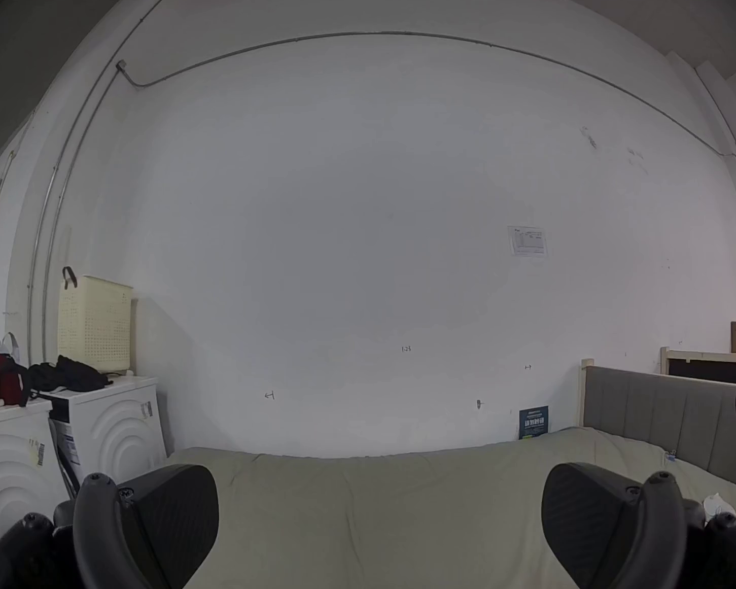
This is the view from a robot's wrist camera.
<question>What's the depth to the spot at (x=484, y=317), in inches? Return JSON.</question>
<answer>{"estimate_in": 50.5}</answer>
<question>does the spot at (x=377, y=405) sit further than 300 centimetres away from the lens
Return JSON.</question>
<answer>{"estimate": false}</answer>
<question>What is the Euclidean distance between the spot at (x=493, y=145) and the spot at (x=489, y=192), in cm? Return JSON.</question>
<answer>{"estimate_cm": 33.4}</answer>
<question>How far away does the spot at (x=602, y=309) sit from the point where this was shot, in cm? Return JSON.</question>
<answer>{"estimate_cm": 126.8}</answer>
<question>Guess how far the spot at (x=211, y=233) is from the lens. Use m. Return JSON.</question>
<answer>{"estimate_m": 1.375}</answer>
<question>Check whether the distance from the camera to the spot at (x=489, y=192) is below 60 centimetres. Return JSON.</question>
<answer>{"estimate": false}</answer>
